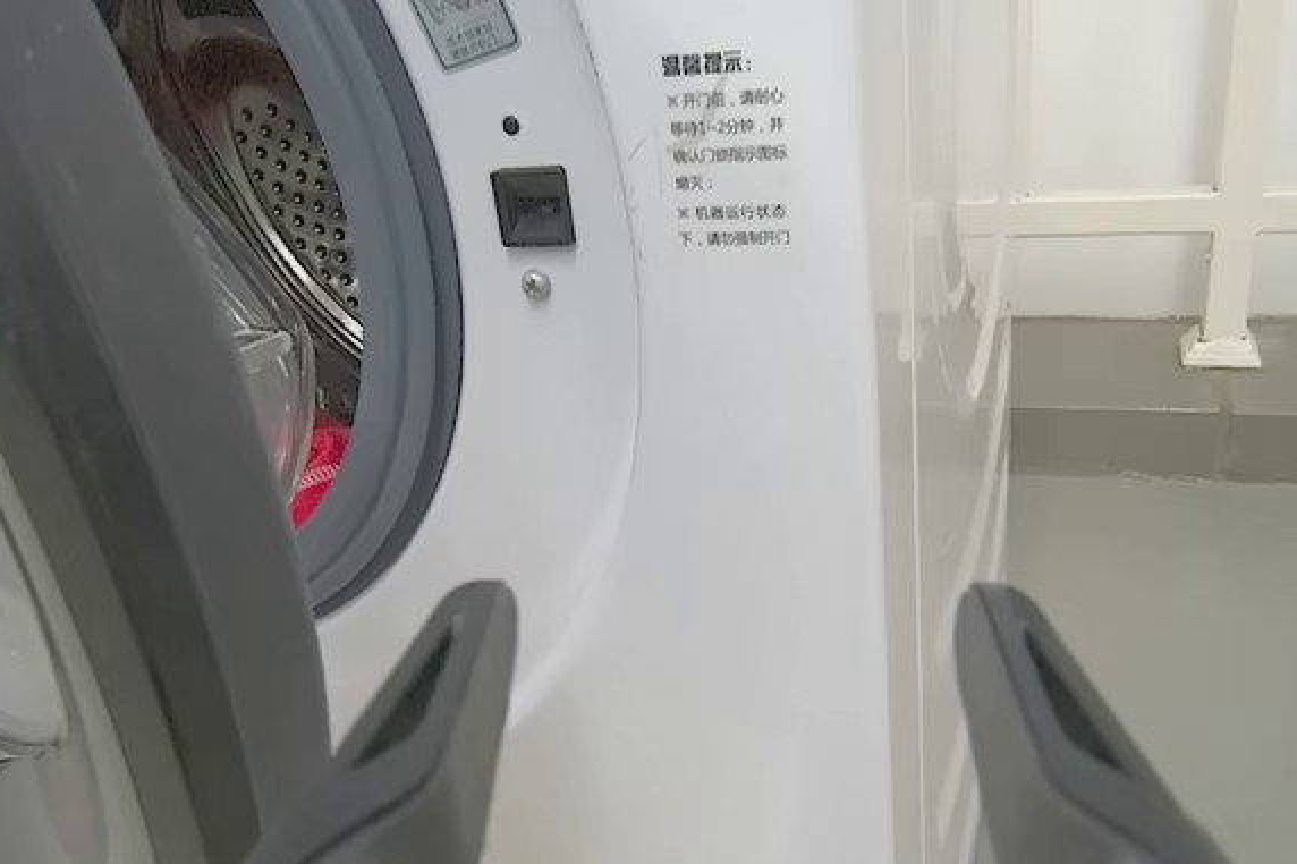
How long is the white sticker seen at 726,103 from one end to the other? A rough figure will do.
close to 5 cm
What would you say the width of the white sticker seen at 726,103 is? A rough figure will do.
About 3 cm, judging by the image.
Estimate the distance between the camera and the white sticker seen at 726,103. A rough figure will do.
Roughly 27 cm from the viewpoint.
